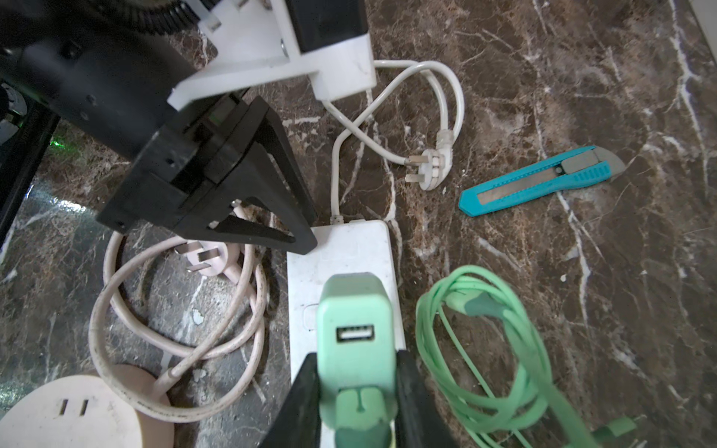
(1) Nudge the teal utility knife located at x=588, y=165 a little leftward in the picture: are the plug located at x=434, y=162 and the teal utility knife located at x=588, y=165 then further apart or closer together?
Solution: closer together
(2) An instruction says 'move ___ from the teal utility knife located at x=588, y=165 to reach the plug located at x=434, y=162' in the camera's view. Which word would make it wrong, right or left?
Solution: right
(3) Picture a shutter sliding up over the image from the bottom. Which gets covered first: the plug located at x=434, y=162 or the white power strip located at x=352, y=249?
Solution: the white power strip
(4) Reading the photo as a north-up map, which of the plug located at x=434, y=162 or the white power strip located at x=352, y=249 would you reach first when walking in from its northern edge?
Solution: the plug
